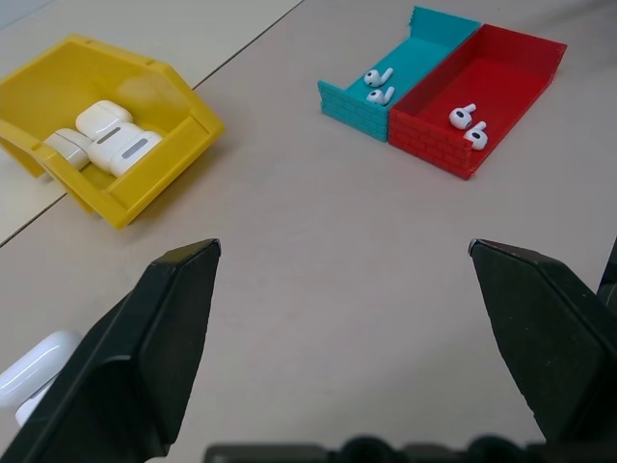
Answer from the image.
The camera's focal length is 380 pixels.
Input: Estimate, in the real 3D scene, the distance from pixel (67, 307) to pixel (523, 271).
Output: 27.4 centimetres
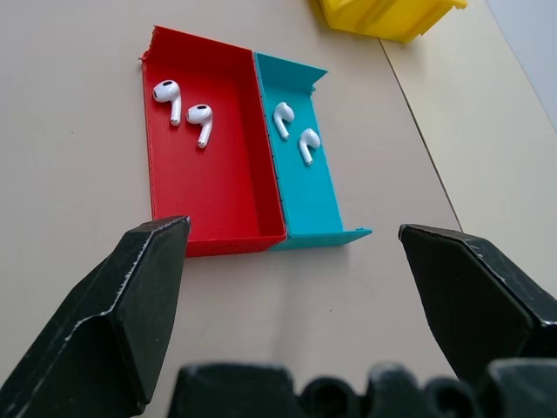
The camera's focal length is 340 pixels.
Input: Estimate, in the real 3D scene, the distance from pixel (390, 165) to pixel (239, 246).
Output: 19.4 centimetres
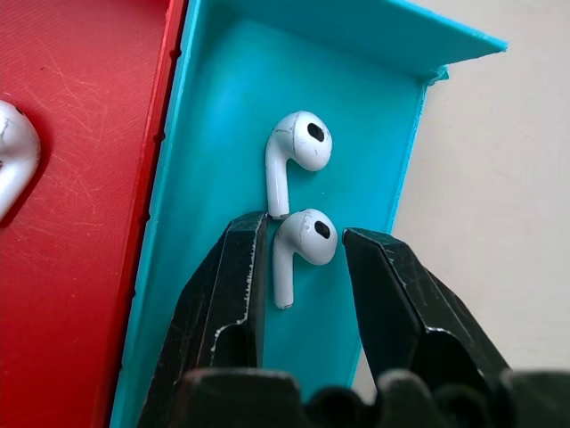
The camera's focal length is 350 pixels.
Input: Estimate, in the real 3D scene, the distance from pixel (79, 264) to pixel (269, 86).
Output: 7.1 centimetres
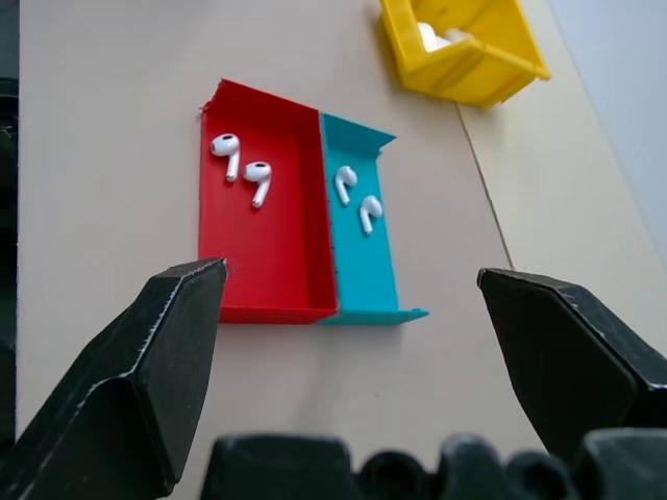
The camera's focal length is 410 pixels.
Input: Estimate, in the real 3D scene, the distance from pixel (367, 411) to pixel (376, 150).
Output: 19.9 centimetres
